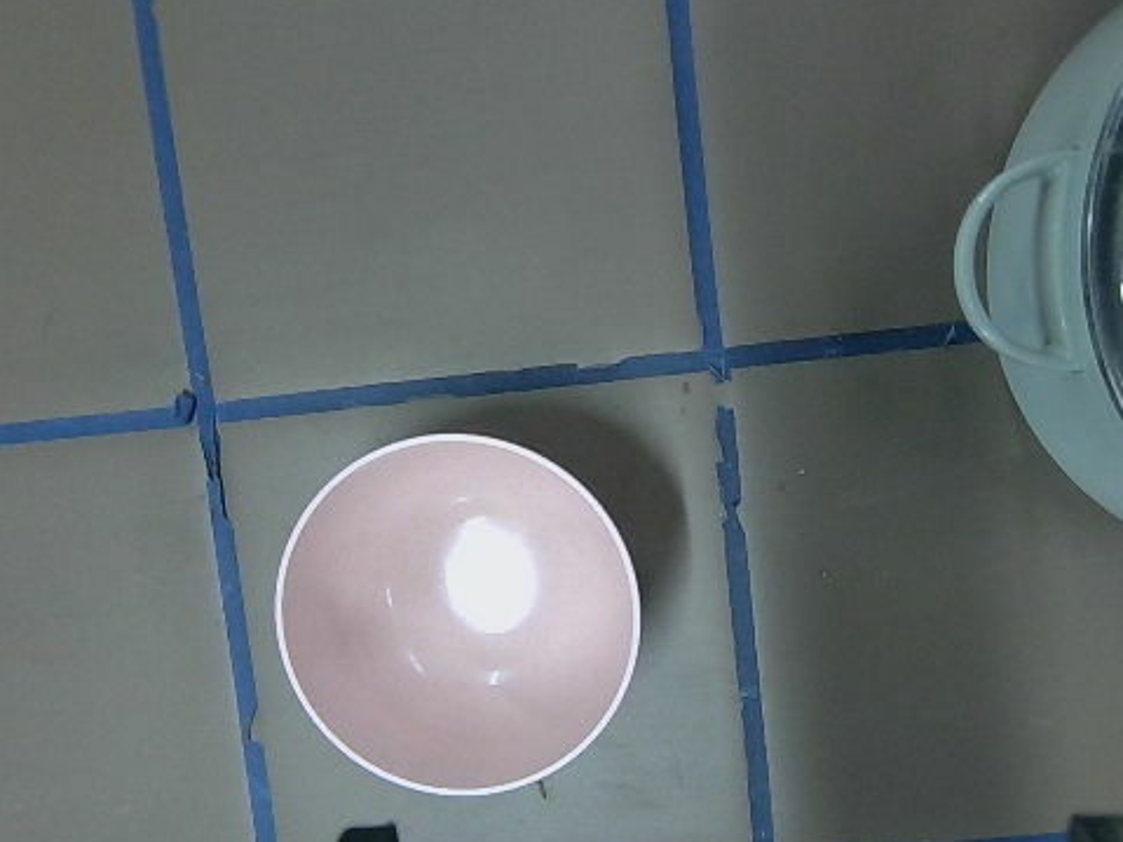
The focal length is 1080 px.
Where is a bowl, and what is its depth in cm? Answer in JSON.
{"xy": [460, 599], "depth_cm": 50.2}
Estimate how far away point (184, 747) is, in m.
0.525
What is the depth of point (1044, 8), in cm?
46.2
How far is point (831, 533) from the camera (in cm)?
49.2
